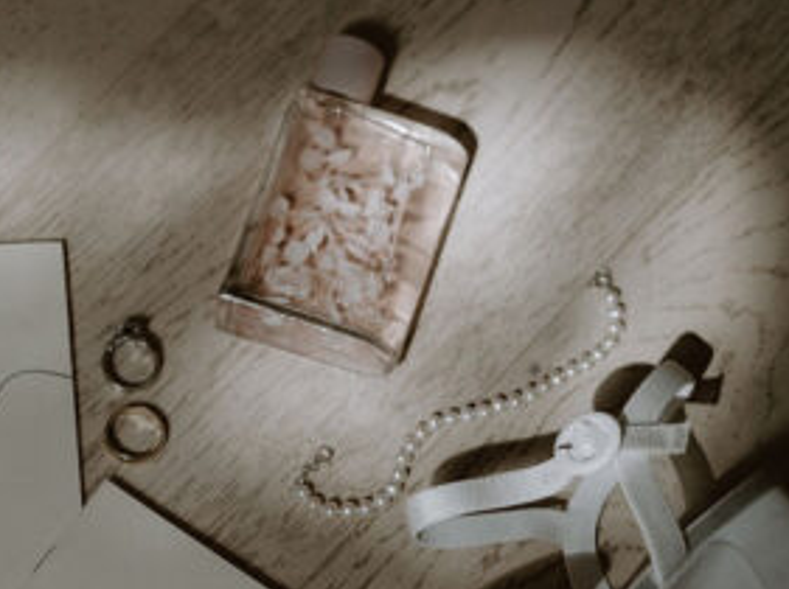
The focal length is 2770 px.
What distance separates the perfume bottle at <343, 220> from the camera in meters? I'd say 0.940 m.
Estimate the physical length of the perfume bottle at <343, 220> from the picture. Give it in meters. Probably 0.104 m.
0.09 m wide hole, the perfume bottle at <343, 220> pass or not
(yes/no) Yes
Looking at the silver jewelry piece at <461, 416>, how wide is it in meters? 0.007 m or so.
